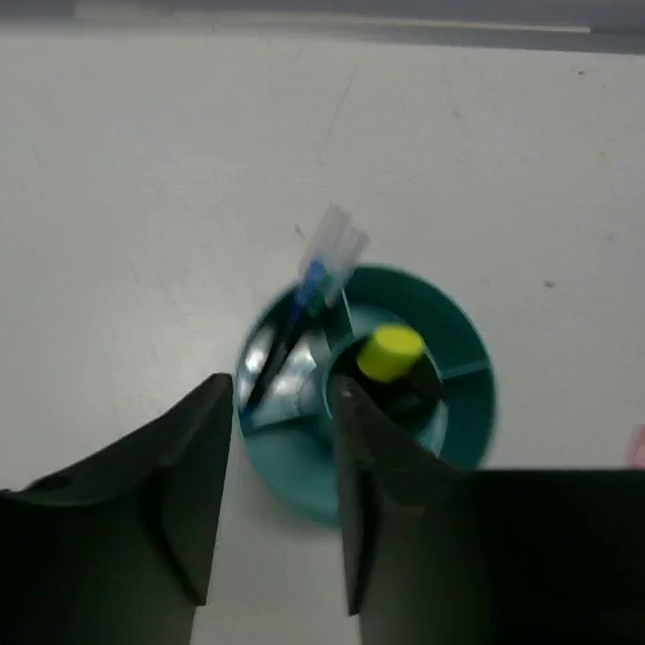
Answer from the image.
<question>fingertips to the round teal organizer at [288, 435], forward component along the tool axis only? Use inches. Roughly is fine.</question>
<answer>2 in</answer>
